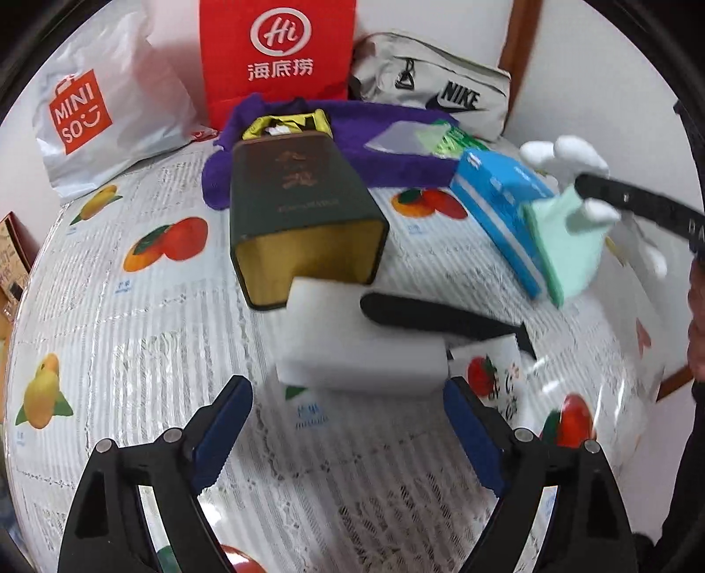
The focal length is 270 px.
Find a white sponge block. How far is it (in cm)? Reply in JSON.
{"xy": [329, 345], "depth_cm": 11.7}
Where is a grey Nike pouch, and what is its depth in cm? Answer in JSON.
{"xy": [439, 86], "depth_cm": 32.9}
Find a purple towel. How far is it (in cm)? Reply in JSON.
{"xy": [356, 122], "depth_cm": 34.5}
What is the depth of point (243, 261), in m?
0.12
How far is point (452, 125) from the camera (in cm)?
33.4
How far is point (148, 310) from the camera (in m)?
0.15
